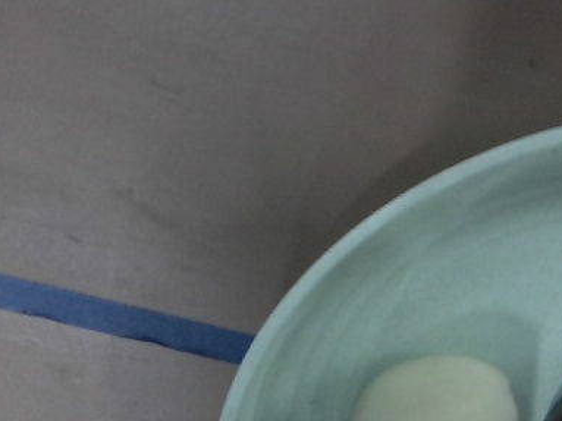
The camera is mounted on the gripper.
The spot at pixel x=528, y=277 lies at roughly 16.1 cm from the camera.
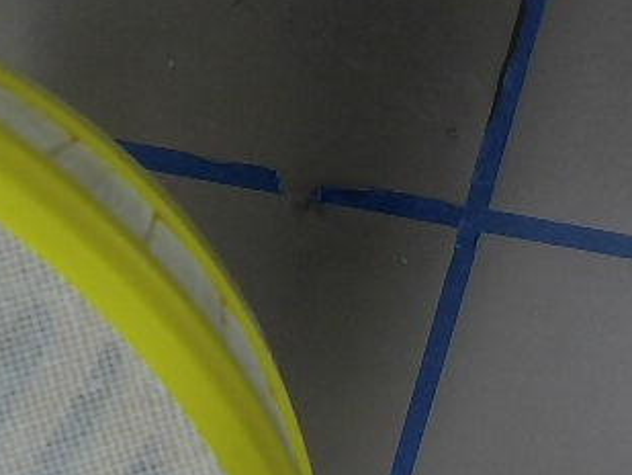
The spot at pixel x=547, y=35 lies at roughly 39.1 cm from the camera.
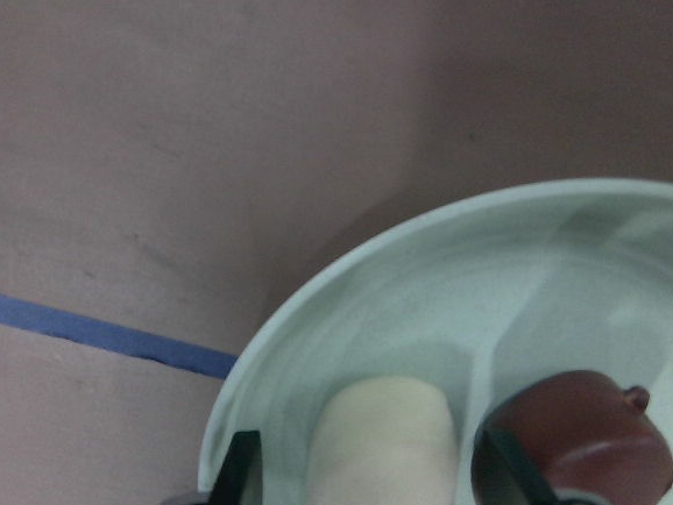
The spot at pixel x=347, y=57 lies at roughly 13.4 cm from the camera.
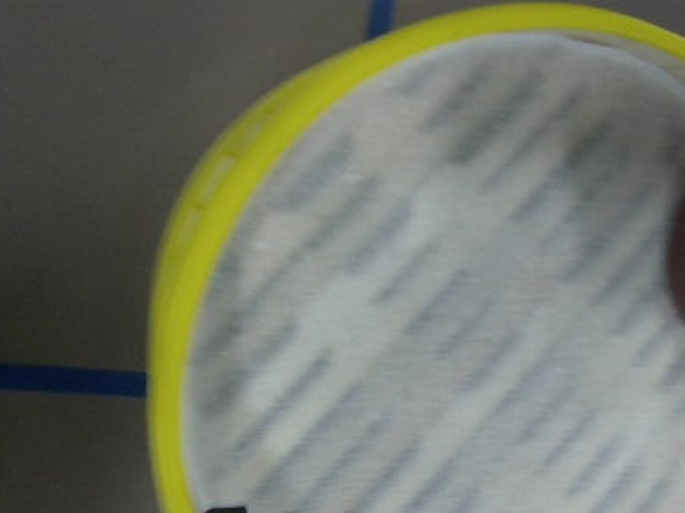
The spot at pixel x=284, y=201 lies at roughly 23.2 cm from the camera.
